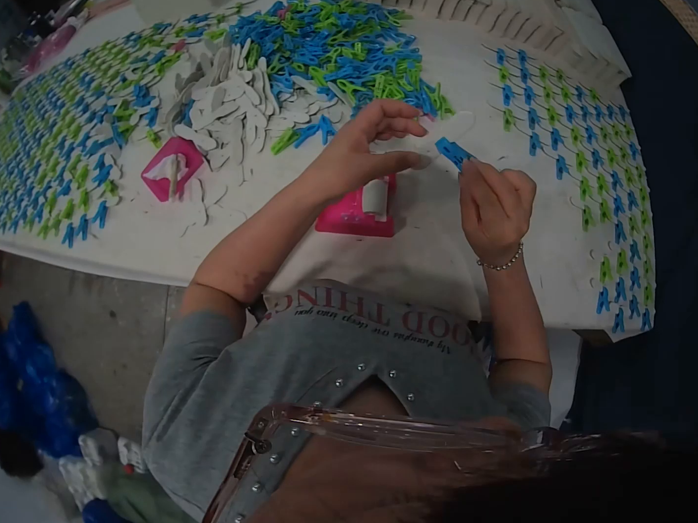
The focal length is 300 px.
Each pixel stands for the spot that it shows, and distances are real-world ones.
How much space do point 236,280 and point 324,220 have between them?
154 millimetres

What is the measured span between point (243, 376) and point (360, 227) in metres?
0.273

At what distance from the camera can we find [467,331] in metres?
0.316

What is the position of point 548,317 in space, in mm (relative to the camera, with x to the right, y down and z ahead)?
(351, 97, 445)

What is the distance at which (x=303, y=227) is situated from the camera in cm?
32.3

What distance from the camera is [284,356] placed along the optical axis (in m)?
0.235

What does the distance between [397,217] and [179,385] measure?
371 millimetres

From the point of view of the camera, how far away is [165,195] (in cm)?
43.5

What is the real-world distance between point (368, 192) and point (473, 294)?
226 mm

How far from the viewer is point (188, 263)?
17.60 inches

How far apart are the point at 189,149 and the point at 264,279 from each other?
28.8 cm

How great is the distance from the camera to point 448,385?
247 mm

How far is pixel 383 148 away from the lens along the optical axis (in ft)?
1.508

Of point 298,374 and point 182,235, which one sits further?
point 182,235

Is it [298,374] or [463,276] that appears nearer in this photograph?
[298,374]

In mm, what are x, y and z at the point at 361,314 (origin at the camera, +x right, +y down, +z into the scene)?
(11, 50, 284)

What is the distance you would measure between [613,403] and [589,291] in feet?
1.337

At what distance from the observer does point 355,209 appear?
0.423 m

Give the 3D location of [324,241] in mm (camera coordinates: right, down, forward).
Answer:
(-37, -30, 453)

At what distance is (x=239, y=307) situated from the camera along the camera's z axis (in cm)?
35.9

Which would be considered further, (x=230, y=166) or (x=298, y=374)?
(x=230, y=166)
